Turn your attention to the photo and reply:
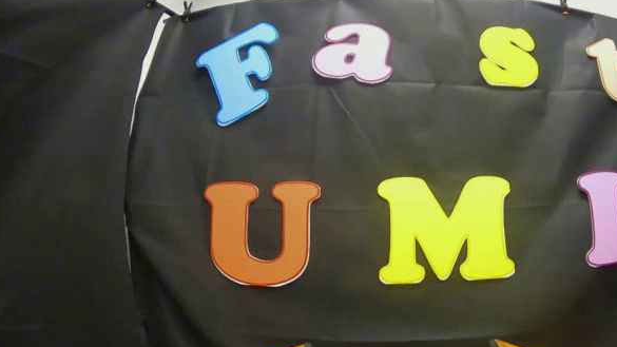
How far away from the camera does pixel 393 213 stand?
0.767 meters

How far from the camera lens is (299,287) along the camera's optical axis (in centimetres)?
77.8

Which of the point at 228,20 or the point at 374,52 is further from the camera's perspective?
the point at 228,20

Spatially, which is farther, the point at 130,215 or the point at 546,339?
the point at 130,215

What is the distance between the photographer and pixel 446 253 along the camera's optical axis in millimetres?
722

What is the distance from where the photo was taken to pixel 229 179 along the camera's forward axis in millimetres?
882

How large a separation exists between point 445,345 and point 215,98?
0.962m

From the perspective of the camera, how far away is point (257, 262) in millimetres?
811

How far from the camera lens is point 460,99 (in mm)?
774

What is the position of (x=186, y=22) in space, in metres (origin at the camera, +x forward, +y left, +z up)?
(1.033, 0.473, 0.596)

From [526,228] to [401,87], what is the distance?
0.520 meters

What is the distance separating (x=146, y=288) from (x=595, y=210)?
1275 mm

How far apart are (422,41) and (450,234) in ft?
1.947

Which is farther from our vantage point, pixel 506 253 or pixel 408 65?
pixel 408 65

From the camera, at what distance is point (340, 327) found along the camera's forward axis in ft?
2.406

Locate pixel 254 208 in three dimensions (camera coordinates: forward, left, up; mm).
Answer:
(848, 139, -96)

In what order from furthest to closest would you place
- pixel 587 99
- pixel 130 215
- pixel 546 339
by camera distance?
pixel 130 215 → pixel 587 99 → pixel 546 339

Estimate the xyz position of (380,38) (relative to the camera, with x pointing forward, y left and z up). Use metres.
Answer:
(0.857, -0.173, 0.429)

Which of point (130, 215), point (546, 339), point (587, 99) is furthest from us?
point (130, 215)

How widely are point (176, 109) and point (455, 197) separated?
0.839 metres

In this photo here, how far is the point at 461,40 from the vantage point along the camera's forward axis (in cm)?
80.2

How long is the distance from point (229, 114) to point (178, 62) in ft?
1.059

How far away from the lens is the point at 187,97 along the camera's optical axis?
960mm
